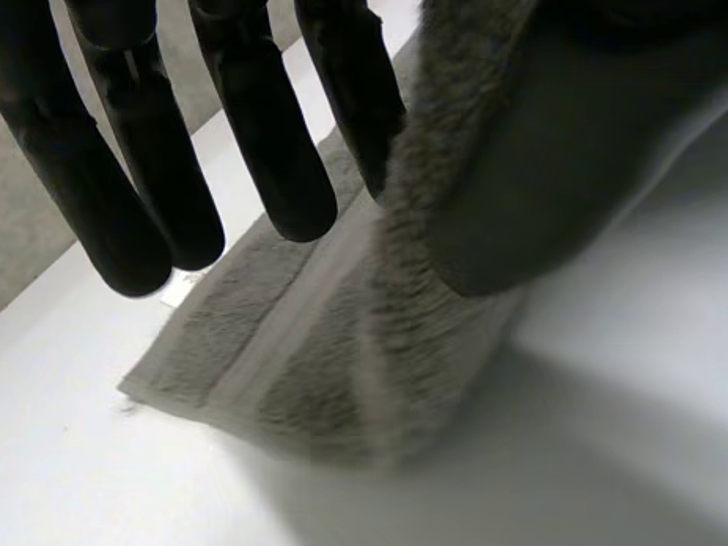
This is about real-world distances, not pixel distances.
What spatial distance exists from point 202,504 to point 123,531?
3.8 centimetres

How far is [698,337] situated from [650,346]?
1.2 centimetres

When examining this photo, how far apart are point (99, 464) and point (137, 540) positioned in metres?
0.064

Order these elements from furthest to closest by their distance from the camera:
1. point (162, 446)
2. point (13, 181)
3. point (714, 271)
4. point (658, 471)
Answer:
point (13, 181) > point (162, 446) > point (714, 271) > point (658, 471)

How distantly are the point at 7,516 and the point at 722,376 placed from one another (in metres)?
0.304

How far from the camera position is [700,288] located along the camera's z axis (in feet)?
0.615

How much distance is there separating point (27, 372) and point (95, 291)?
0.080 m

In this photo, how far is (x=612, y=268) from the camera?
208 millimetres

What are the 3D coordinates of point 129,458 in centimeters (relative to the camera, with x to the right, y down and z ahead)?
(-10.2, 8.1, 25.7)

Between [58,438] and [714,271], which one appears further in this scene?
[58,438]

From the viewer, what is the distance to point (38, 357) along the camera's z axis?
1.400 ft

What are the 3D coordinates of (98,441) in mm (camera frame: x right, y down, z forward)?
(-128, 81, 285)

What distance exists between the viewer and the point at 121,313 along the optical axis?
396 mm

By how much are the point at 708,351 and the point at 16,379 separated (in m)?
0.427

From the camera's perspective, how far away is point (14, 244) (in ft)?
2.018

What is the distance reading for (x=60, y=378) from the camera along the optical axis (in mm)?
374

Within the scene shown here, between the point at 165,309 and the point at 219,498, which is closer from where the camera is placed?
the point at 219,498

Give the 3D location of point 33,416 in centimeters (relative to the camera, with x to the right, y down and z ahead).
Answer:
(-19.9, 8.6, 35.3)

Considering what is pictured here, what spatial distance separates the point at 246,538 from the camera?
0.628 feet

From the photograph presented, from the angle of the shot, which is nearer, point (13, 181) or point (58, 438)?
point (58, 438)

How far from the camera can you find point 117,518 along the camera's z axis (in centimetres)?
23.2

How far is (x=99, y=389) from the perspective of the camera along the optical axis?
33.0cm

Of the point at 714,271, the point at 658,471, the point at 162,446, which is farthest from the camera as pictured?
the point at 162,446
